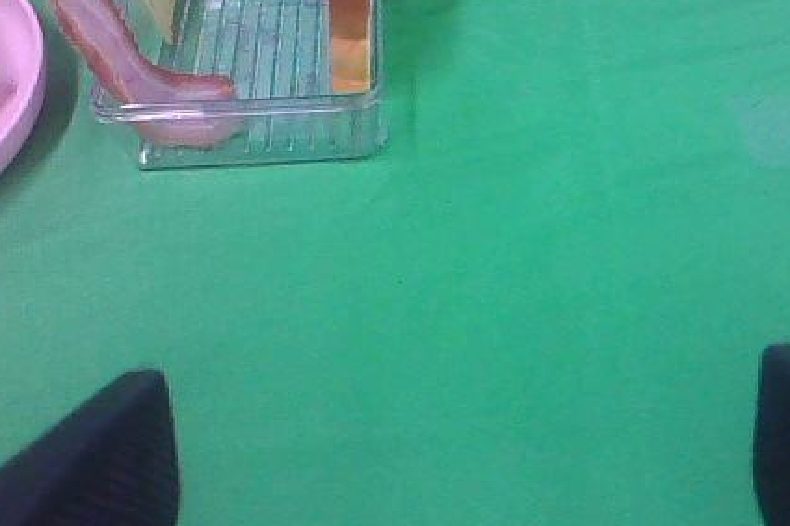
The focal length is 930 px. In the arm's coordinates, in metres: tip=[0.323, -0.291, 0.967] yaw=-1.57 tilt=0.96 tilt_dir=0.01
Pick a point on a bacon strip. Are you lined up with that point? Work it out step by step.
Bacon strip: pixel (93, 26)
Where the gripper would land if it went straight down: below the picture
Error right in the picture ≈ -0.160 m
Error up in the picture ≈ 0.257 m
Picture right, in the arm's axes = (cos(yaw), sin(yaw)) = (cos(-1.57), sin(-1.57)) = (0.001, -1.000)
Picture up, in the arm's axes = (-sin(yaw), cos(yaw)) = (1.000, 0.001)
Move = error right × picture right + error up × picture up = -0.160 × (0.001, -1.000) + 0.257 × (1.000, 0.001) = (0.257, 0.160) m
Goal = tip + move = (0.323, -0.291) + (0.257, 0.160) = (0.580, -0.131) m
Length of the move = √(0.257² + 0.160²) = 0.303 m
Lined up (within 0.02 m)? 0.303 ≥ 0.02, so no
